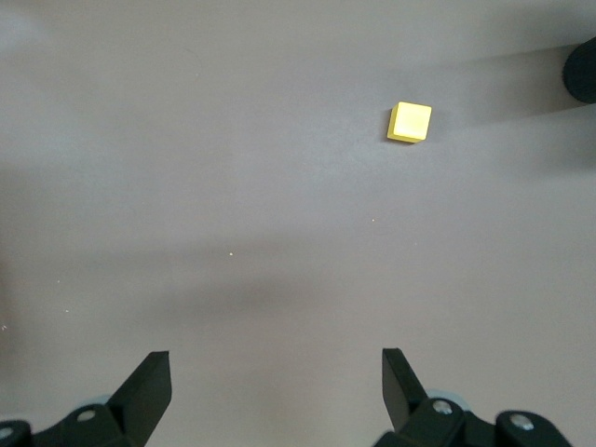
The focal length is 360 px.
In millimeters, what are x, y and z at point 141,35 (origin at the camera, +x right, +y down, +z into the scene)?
(-255, -304, 573)

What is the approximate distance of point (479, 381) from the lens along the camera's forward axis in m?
0.625

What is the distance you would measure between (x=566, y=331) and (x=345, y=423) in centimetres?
41.3

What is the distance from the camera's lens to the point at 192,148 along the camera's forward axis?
592 mm

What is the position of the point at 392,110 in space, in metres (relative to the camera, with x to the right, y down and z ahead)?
(0.147, -0.183, 0.573)

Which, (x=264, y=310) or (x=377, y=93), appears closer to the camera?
(x=377, y=93)

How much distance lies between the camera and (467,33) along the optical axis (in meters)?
0.555

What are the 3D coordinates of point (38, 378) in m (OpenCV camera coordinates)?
(-0.478, 0.281, 0.653)

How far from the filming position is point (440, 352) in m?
0.620

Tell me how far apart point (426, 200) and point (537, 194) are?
0.593ft

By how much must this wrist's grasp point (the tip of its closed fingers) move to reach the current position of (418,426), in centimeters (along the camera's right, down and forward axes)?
(4.4, -0.4, -6.5)

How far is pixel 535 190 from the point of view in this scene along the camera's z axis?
58.0cm

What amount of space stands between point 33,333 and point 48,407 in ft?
0.470

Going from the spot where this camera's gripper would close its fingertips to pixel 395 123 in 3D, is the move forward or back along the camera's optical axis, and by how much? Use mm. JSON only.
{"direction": "forward", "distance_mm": 367}

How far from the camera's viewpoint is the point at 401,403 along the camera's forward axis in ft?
0.403

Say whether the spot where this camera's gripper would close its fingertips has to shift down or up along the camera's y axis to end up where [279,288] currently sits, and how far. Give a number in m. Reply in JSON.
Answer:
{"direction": "down", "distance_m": 0.048}

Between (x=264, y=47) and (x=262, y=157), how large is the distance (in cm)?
17.4

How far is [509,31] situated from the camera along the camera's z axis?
0.552m

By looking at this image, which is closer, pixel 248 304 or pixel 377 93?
pixel 377 93

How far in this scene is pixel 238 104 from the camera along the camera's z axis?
1.907 feet

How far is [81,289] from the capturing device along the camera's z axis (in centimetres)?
62.9

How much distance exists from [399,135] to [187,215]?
36.4 centimetres

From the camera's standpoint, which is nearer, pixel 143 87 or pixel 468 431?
pixel 468 431

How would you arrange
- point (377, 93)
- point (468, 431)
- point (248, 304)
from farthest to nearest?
point (248, 304)
point (377, 93)
point (468, 431)

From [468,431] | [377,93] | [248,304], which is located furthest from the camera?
[248,304]

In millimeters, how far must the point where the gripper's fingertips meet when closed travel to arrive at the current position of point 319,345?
489

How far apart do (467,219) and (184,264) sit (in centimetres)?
47.9
